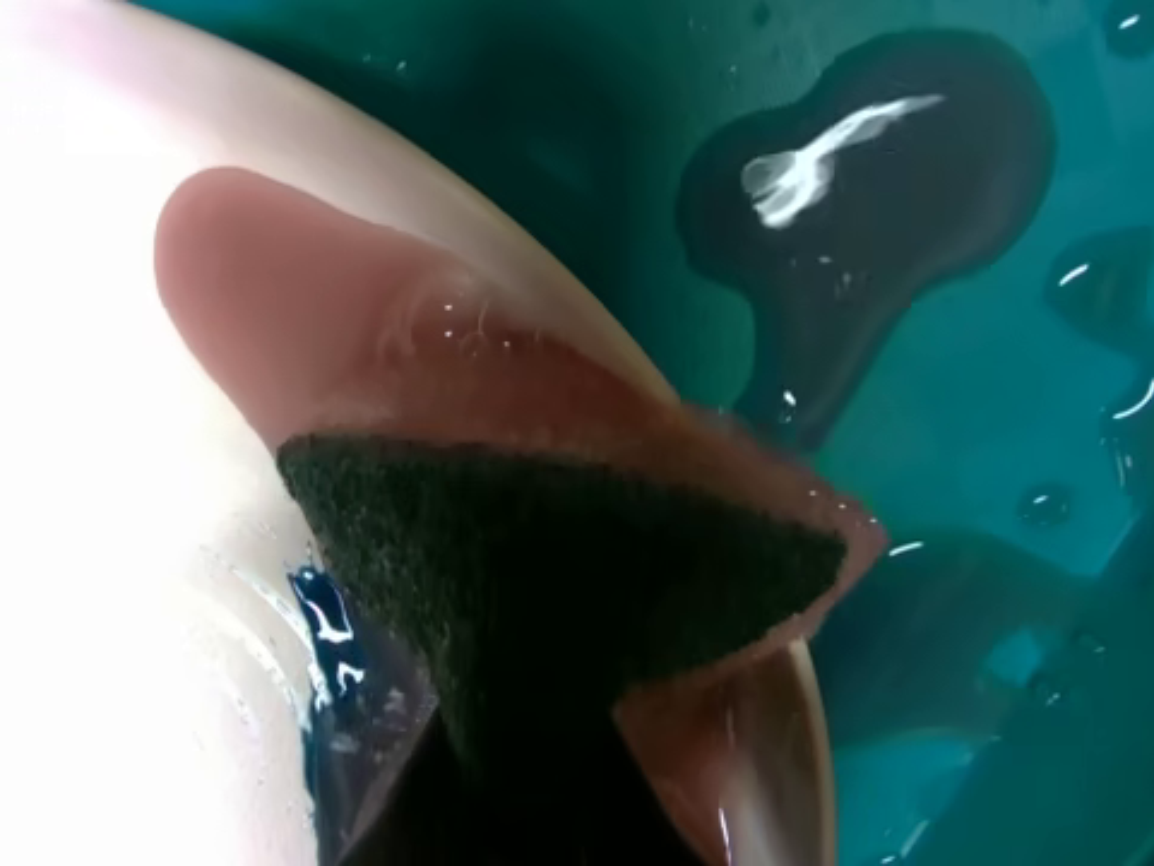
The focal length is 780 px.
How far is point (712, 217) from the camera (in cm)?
8.3
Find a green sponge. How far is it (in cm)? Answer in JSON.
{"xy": [570, 578], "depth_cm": 7.1}
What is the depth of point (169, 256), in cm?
8.8
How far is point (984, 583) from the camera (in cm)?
9.4
